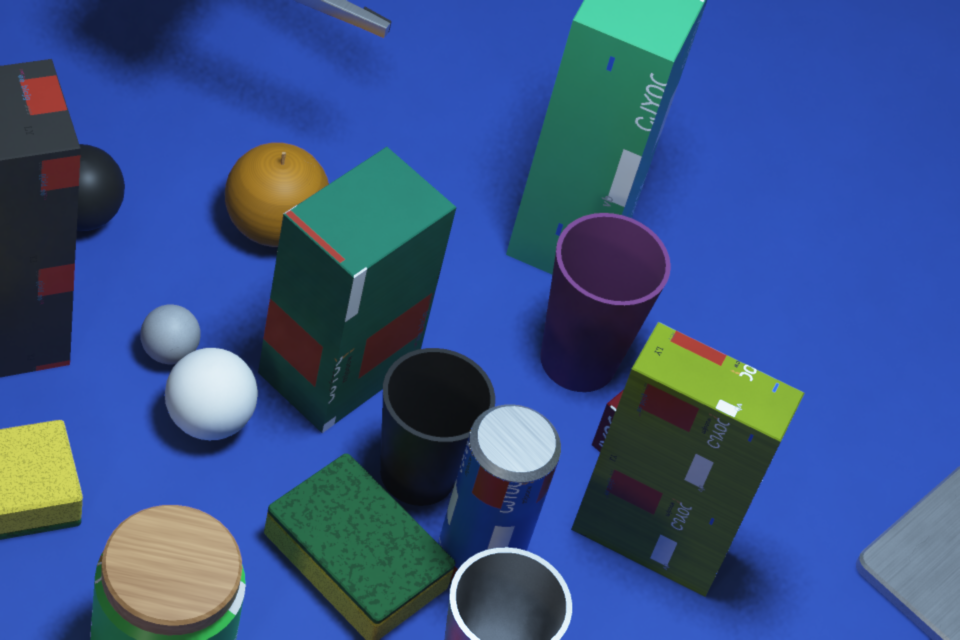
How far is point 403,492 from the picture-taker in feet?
4.712

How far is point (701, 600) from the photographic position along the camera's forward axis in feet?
4.725

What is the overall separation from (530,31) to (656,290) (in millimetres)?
339

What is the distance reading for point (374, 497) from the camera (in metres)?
1.409

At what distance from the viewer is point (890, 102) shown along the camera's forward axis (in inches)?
68.02

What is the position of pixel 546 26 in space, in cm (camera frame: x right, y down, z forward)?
(4.9, -21.6, 171.5)

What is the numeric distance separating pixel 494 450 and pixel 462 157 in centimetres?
36.0

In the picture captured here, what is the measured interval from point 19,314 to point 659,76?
0.411m

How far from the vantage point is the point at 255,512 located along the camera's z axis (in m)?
1.424

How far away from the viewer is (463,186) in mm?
1609

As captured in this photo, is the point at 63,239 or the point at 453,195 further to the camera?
the point at 453,195

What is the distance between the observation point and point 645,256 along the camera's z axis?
1478mm

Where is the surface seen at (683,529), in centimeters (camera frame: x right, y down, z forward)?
(12.2, 12.6, 140.2)

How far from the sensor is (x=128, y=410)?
145.3 centimetres

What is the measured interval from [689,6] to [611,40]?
0.059 m

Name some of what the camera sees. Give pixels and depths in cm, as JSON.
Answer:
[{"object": "ball", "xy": [170, 333], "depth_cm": 145.1}, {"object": "box", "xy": [353, 286], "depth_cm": 134.7}]

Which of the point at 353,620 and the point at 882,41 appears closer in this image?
the point at 353,620
